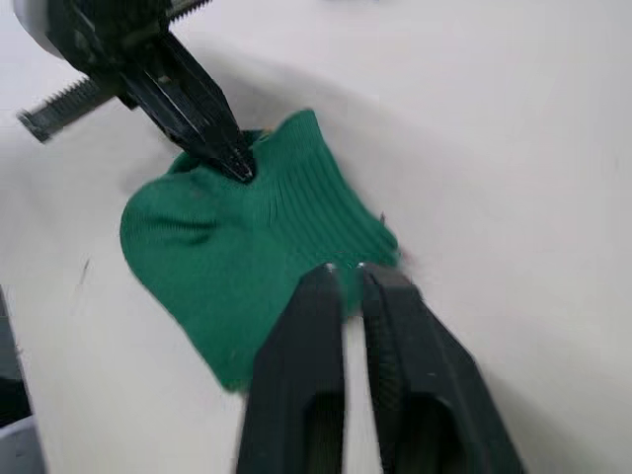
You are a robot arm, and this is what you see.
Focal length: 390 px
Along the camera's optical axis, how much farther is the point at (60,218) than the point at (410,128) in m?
0.031 m.
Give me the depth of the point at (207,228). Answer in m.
0.180 m.
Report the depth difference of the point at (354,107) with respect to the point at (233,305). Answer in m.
0.050 m.
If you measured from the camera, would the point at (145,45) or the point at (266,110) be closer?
The point at (145,45).
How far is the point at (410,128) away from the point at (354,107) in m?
0.036 m.
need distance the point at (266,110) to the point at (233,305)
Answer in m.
0.122 m.
